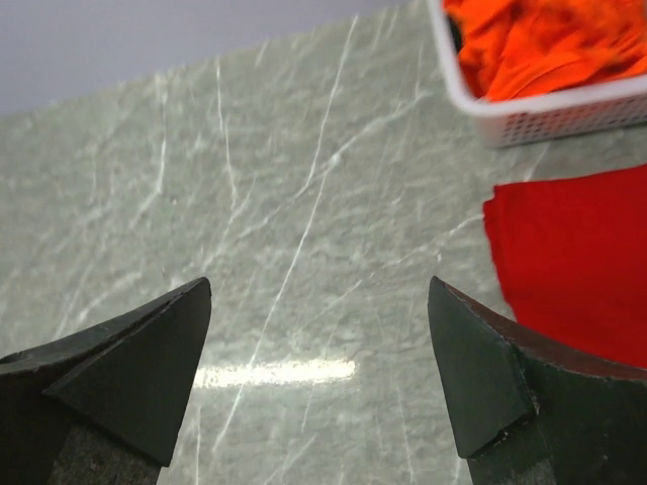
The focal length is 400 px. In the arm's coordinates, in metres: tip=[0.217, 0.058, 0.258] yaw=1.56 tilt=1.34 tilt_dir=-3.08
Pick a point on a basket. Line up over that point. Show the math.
Basket: at (506, 128)
Spot straight below the gripper: (408, 377)
Offset right in the image: about 0.122 m
Offset up in the image: about 0.224 m
Image right, in the arm's axes = (cos(yaw), sin(yaw)) = (cos(1.56), sin(1.56)) = (0.011, 1.000)
Image up, in the arm's axes = (-sin(yaw), cos(yaw)) = (-1.000, 0.011)
Move = offset right * image right + offset up * image up = 0.122 * (0.011, 1.000) + 0.224 * (-1.000, 0.011) = (-0.223, 0.124) m
Goal = tip + move = (0.217, 0.058) + (-0.223, 0.124) = (-0.006, 0.182) m
Length of the move = sqrt((-0.223)^2 + 0.124^2) = 0.255 m
Already lined up (within 0.02 m)? 0.255 >= 0.02, so no
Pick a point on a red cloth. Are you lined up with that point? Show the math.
Red cloth: at (569, 237)
Spot straight below the gripper: (408, 377)
Offset right in the image: about 0.157 m
Offset up in the image: about 0.112 m
Image right, in the arm's axes = (cos(yaw), sin(yaw)) = (cos(1.56), sin(1.56)) = (0.011, 1.000)
Image up, in the arm's axes = (-sin(yaw), cos(yaw)) = (-1.000, 0.011)
Move = offset right * image right + offset up * image up = 0.157 * (0.011, 1.000) + 0.112 * (-1.000, 0.011) = (-0.110, 0.158) m
Goal = tip + move = (0.217, 0.058) + (-0.110, 0.158) = (0.107, 0.216) m
Length of the move = sqrt((-0.110)^2 + 0.158^2) = 0.193 m
Lined up (within 0.02 m)? 0.193 >= 0.02, so no
